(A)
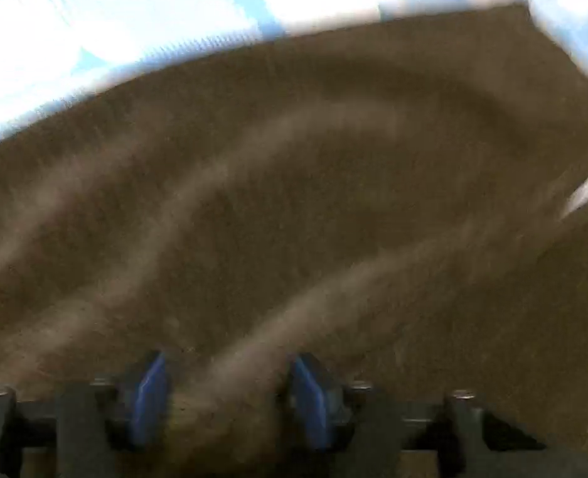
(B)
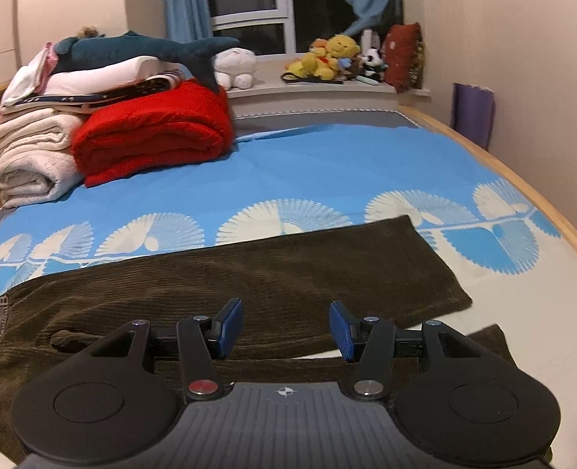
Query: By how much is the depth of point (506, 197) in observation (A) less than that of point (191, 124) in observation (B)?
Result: 44.6 cm
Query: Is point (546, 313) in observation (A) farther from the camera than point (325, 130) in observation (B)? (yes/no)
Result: No
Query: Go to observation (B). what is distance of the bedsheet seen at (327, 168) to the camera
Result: 75.0 cm
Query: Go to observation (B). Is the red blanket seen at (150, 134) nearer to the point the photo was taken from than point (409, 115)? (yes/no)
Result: Yes
